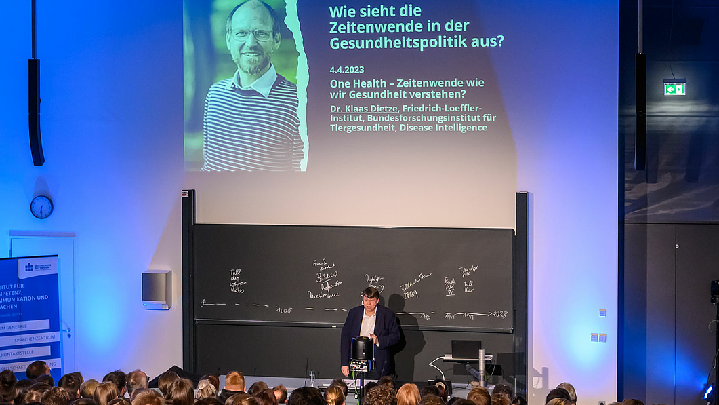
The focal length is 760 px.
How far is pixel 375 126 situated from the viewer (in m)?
7.77

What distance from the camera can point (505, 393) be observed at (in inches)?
206

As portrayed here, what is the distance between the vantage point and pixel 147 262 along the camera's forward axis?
8.18 metres

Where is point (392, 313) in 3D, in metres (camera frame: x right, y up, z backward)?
(0.31, -1.06, -7.33)

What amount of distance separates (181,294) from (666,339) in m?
5.08

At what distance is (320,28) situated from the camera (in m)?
7.82

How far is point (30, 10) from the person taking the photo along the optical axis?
820 centimetres

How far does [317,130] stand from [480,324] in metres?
2.56

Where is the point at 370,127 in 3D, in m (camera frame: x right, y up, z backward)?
(0.11, 0.77, -7.78)

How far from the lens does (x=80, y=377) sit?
5677 millimetres

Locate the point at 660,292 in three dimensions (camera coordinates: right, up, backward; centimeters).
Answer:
(311, -92, -785)

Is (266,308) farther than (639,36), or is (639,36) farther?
(266,308)

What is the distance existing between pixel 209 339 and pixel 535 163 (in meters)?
3.82

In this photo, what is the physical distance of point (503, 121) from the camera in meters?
7.57

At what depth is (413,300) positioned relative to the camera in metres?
7.64

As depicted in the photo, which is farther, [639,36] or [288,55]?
[288,55]

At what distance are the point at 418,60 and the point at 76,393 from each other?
447 centimetres

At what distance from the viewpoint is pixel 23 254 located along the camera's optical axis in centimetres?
832

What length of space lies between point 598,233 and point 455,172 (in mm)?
1530

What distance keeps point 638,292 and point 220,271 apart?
14.2 feet
